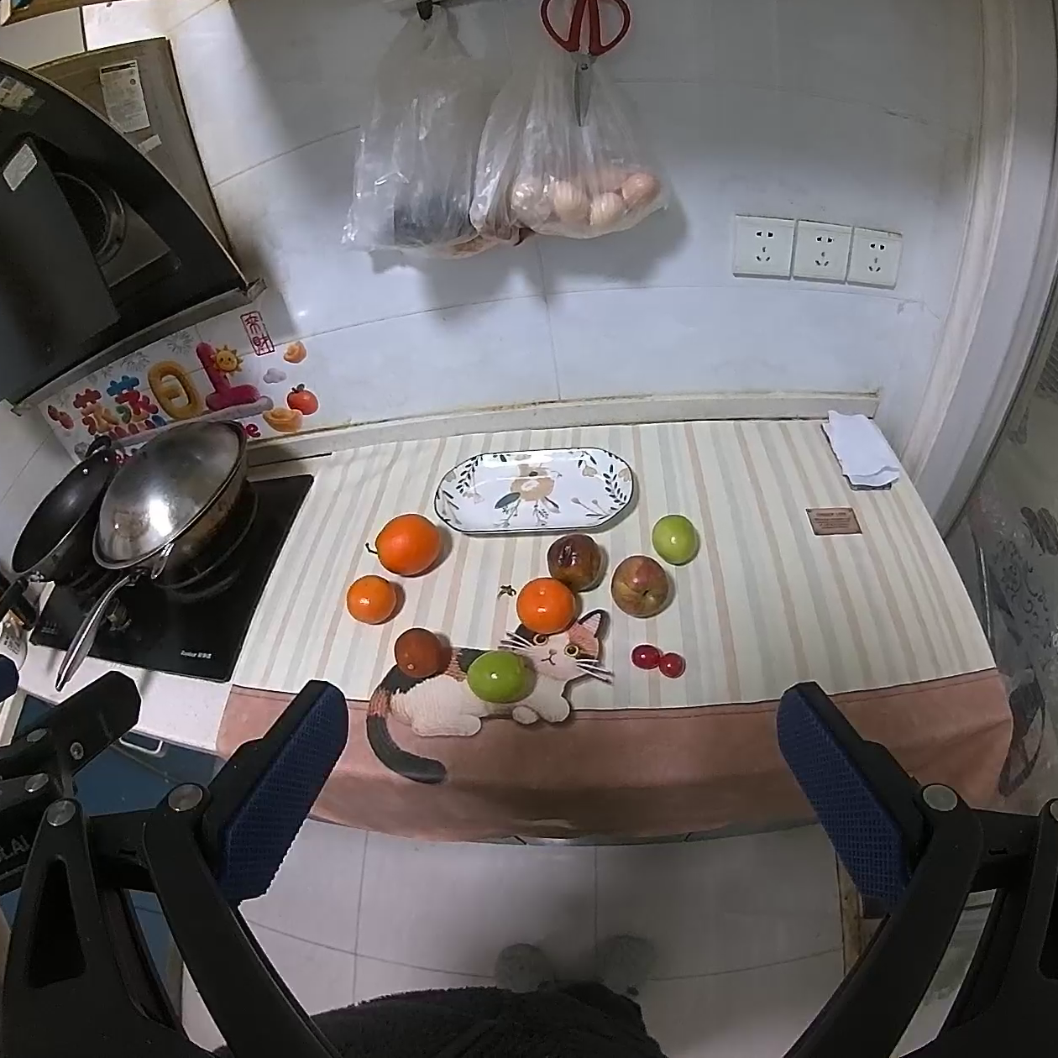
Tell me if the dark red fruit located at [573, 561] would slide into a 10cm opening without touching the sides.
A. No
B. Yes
B

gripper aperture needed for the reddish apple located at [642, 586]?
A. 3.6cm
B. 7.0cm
B

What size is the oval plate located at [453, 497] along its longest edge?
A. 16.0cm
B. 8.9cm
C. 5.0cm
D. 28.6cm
D

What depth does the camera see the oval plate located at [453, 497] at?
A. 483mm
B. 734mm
B

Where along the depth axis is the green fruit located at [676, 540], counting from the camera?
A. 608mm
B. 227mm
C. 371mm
A

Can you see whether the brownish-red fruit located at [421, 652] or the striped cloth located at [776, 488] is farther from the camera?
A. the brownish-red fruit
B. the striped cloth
B

